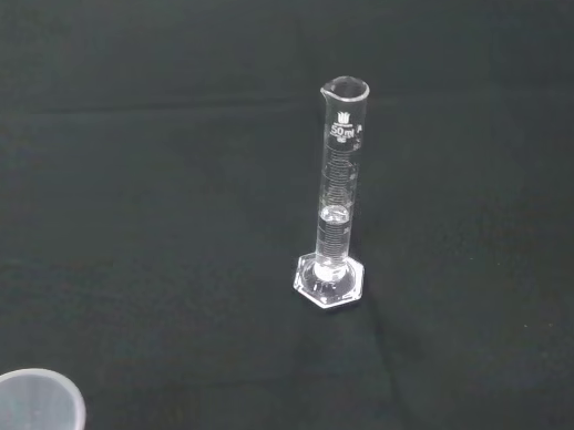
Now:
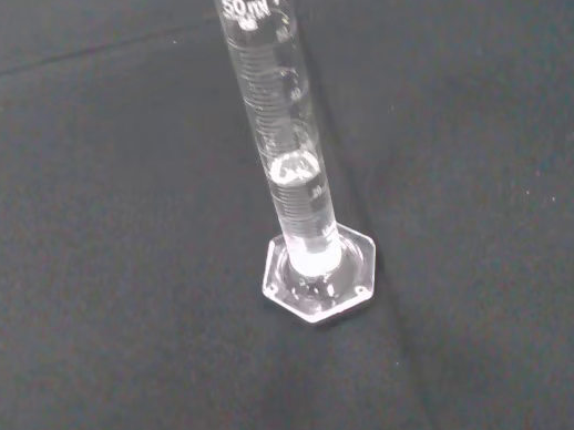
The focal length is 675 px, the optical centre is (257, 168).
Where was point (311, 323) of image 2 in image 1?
[323, 308]
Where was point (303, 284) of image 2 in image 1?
[319, 285]
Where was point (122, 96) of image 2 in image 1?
[194, 143]
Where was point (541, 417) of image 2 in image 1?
[449, 376]
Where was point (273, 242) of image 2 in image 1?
[301, 257]
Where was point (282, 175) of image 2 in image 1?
[327, 216]
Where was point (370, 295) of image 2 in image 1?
[358, 298]
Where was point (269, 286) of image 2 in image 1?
[298, 283]
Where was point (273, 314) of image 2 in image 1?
[299, 299]
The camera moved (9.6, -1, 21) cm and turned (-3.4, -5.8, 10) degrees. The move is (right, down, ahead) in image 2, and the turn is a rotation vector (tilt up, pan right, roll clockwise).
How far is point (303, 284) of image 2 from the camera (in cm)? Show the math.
In image 1: (319, 285)
Lens distortion: small
Corrected for the turn = (319, 285) rotated by (3.4, 5.8, -10) degrees = (404, 227)
Disparity in x = 404 - 303 = 101 px
Pixels from centre = 404 - 257 = 147 px
Depth = (focal length · move right - pixels from centre · move ahead) / disparity = (675 · 9.6 - 147 · 21) / 101 = (6480 - 3087) / 101 = 3393 / 101 = 33.6 cm
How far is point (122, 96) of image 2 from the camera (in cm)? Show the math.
In image 1: (194, 143)
Lens distortion: small
Corrected for the turn = (194, 143) rotated by (3.4, 5.8, -10) degrees = (255, 109)
Disparity in x = 255 - 122 = 133 px
Pixels from centre = 255 - 257 = -2 px
Depth = (focal length · move right - pixels from centre · move ahead) / disparity = (675 · 9.6 - (-2) · 21) / 133 = (6480 - (-42)) / 133 = 6522 / 133 = 49.0 cm
